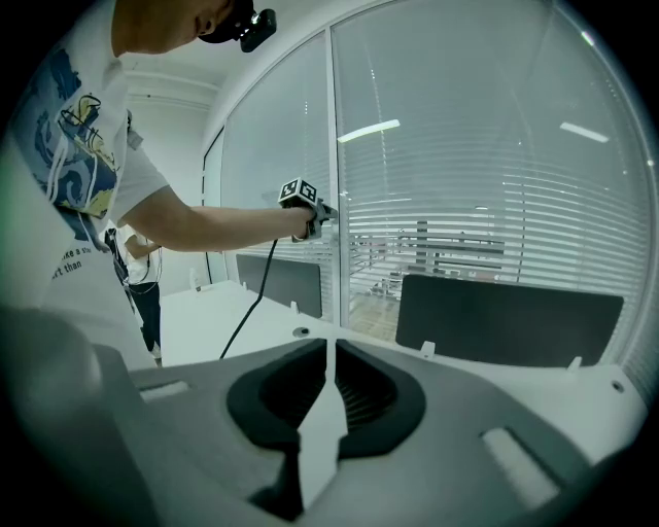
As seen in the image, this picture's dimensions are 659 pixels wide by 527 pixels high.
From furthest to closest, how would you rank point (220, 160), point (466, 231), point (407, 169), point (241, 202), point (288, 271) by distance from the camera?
point (220, 160)
point (241, 202)
point (288, 271)
point (407, 169)
point (466, 231)

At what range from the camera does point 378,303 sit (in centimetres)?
50.9

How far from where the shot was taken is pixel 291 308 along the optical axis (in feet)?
2.386

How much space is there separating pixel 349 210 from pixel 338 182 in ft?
0.385

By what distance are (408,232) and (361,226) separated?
15.3 centimetres

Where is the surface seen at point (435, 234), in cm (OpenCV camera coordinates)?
(29.6, -7.5, 38.8)

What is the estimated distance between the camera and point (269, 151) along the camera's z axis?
29.64 inches

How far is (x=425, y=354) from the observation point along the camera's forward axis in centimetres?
38.3

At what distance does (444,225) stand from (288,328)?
644 mm

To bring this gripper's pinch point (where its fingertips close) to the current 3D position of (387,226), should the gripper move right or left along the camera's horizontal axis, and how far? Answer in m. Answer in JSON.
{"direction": "right", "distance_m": 0.188}

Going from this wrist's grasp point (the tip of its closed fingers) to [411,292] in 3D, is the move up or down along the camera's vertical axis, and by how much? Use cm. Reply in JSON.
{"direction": "down", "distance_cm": 3.9}

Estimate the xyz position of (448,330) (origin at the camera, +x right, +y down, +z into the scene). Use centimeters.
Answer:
(33.2, 19.8, 35.3)

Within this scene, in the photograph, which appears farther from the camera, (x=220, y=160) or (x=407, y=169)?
(x=220, y=160)

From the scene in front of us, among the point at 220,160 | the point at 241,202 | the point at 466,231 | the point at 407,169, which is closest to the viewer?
the point at 466,231

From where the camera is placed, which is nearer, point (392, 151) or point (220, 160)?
point (392, 151)

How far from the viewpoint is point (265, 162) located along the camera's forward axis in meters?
0.782

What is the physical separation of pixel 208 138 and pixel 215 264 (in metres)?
1.896

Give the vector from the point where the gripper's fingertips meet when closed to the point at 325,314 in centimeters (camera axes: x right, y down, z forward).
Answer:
(-1.1, 17.6, 53.2)

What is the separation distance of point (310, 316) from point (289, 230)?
0.448 m

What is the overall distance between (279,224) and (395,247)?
0.343 meters

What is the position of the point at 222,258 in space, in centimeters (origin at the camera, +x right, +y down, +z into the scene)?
(-106.0, -1.7, 136.4)

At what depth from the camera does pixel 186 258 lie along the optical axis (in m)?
1.802

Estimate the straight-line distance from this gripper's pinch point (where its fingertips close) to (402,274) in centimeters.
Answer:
41.5

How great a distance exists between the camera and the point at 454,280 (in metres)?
0.336

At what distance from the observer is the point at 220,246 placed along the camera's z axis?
0.265 meters

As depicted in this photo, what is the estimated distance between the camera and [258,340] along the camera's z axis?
509 millimetres

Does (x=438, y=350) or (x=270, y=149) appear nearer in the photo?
(x=438, y=350)
